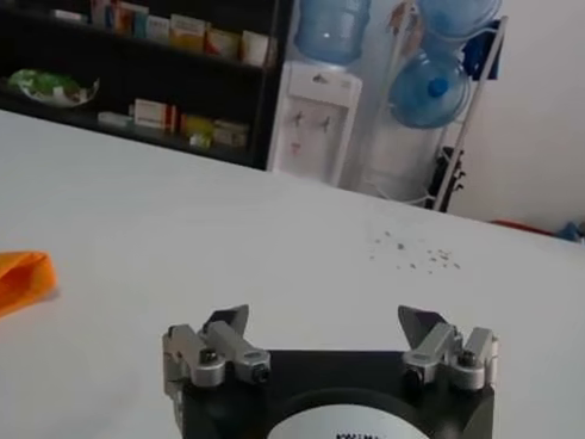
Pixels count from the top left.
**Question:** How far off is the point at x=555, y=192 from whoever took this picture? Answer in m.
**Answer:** About 1.87 m

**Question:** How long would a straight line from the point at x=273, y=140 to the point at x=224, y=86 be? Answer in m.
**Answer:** About 0.46 m

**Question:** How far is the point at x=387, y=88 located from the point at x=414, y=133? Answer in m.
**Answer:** About 0.42 m

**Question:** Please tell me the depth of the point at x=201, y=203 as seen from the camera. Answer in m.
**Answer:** About 0.48 m

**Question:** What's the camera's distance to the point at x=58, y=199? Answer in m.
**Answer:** About 0.43 m

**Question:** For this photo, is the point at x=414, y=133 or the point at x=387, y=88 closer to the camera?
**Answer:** The point at x=387, y=88

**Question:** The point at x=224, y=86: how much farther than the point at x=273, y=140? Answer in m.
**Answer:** About 0.27 m

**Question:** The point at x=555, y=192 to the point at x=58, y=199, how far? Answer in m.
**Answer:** About 2.12 m

